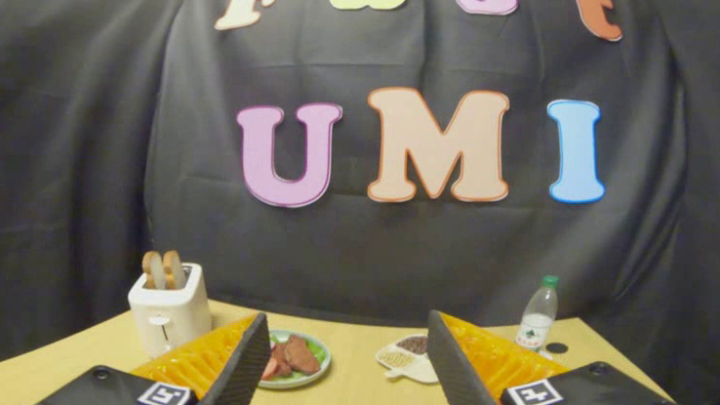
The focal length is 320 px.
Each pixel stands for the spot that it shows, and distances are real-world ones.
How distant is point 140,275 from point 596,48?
165.5 cm

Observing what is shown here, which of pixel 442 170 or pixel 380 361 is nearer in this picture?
pixel 380 361

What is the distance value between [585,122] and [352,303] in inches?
32.67

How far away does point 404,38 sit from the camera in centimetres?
71.3

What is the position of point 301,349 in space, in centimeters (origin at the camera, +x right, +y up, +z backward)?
(-11.3, -33.4, -56.2)

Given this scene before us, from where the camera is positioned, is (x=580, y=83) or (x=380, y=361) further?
(x=580, y=83)

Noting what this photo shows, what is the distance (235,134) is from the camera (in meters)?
0.809

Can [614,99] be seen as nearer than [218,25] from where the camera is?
Yes

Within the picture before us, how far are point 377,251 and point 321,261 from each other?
14.8 cm

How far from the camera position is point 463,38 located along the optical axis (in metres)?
0.691

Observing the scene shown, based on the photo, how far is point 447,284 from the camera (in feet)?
2.522

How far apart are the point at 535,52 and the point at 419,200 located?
1.834 feet

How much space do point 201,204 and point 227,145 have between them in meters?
0.210

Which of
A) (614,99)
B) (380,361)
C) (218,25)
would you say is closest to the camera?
(380,361)

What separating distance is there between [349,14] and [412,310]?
36.53 inches

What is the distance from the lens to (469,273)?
0.756m

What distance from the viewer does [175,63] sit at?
82.0 cm

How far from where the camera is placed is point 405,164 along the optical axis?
750mm

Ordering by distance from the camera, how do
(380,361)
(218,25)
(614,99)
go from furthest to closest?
(218,25) > (614,99) > (380,361)

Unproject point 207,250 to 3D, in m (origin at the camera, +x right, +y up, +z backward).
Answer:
(-0.450, -0.166, -0.861)

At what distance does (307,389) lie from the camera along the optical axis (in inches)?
18.66

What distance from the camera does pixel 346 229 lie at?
0.790 m

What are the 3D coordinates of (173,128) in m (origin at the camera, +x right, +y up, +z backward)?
(-0.573, 0.256, -0.837)
